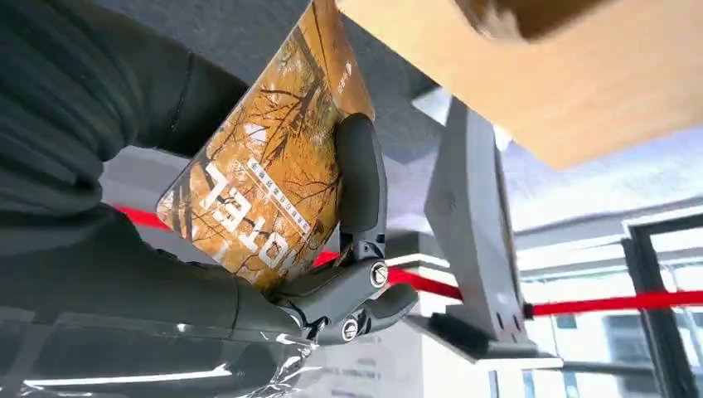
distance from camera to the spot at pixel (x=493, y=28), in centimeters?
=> Roughly 15.9 cm.
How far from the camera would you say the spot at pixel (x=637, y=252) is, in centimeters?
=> Roughly 289.5 cm.
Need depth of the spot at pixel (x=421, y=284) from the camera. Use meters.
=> Roughly 1.092 m.
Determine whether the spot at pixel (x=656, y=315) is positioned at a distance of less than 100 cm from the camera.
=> No.
